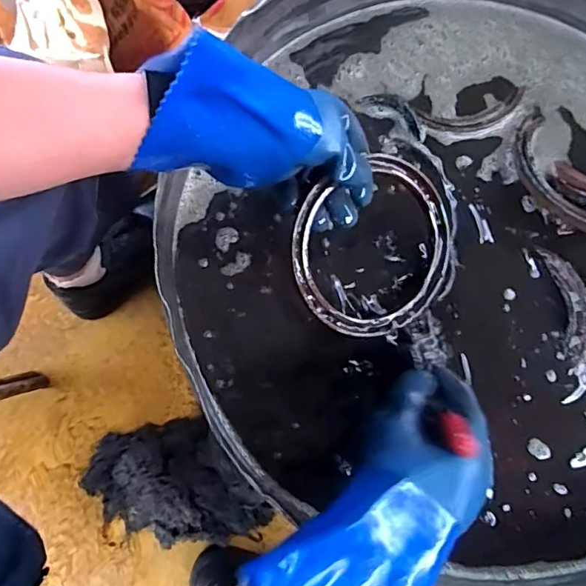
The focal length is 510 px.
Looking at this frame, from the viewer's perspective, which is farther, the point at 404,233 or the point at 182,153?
the point at 404,233

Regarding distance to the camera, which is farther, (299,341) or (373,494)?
(299,341)

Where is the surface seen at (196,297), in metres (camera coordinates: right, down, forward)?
(-0.087, 0.004, 0.457)

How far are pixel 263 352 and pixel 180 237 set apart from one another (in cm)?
12.9

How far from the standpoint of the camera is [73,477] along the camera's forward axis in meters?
0.699

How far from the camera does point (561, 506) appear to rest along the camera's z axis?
0.450 meters

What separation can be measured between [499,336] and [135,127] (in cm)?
35.6

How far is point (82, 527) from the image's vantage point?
2.262 ft

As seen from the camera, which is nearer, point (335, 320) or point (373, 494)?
point (373, 494)

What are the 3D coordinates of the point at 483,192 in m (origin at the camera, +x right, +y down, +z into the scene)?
(0.182, -0.096, 0.497)

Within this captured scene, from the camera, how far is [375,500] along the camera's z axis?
32.5 centimetres

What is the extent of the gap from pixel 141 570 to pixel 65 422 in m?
0.222

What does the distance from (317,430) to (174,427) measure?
32.9cm

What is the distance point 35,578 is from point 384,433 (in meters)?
0.296

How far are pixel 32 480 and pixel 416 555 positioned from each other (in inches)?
22.92

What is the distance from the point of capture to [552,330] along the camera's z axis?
47.5 cm

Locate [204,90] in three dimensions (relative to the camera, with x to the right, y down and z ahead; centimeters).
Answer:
(-5.3, -11.9, 29.5)

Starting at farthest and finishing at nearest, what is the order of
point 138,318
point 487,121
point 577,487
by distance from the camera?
1. point 138,318
2. point 487,121
3. point 577,487

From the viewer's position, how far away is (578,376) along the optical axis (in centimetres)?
46.6

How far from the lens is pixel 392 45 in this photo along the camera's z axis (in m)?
0.504

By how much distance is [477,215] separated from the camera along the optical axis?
489 mm

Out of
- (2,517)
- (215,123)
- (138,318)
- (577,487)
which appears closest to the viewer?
(215,123)

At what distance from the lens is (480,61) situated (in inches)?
20.03
